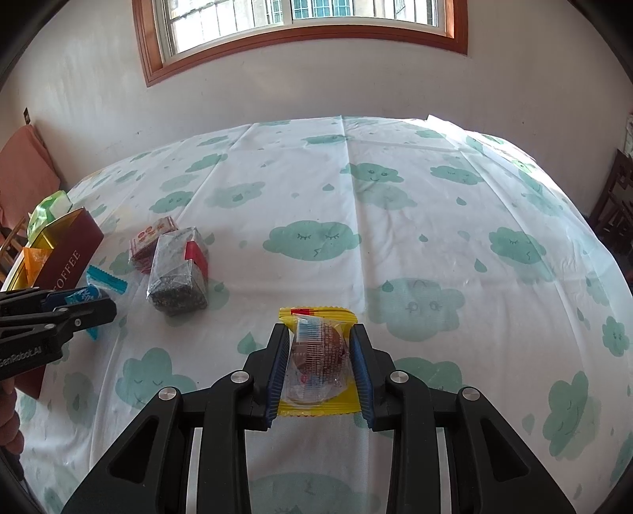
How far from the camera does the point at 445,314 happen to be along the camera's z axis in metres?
0.132

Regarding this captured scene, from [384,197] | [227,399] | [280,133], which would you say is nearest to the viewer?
[227,399]

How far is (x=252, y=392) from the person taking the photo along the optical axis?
7.3 cm

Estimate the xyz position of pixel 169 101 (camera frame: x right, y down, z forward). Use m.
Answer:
(-0.756, -0.853, 0.859)

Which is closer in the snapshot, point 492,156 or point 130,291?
point 130,291

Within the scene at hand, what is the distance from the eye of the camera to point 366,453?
0.289 ft

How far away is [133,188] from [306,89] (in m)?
0.871

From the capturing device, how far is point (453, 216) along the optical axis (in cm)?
19.0

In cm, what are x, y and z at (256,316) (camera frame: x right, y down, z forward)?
(-3.7, 2.9, 14.3)

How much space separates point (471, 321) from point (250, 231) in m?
0.176

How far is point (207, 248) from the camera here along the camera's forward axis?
0.598 feet

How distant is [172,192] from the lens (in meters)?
0.264

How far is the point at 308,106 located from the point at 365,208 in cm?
96.4

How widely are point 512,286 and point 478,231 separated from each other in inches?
2.32

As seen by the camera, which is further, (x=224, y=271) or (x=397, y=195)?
(x=397, y=195)

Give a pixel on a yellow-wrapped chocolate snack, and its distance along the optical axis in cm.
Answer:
(316,354), 10.4 cm

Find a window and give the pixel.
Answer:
[300,23]

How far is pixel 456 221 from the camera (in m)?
0.186

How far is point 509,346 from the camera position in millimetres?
110

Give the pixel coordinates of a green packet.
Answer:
(49,208)
